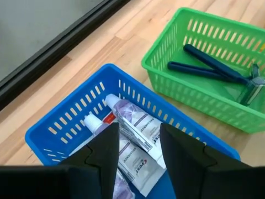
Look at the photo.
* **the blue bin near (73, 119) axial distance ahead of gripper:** 7.7 cm
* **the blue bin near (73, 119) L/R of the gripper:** Left
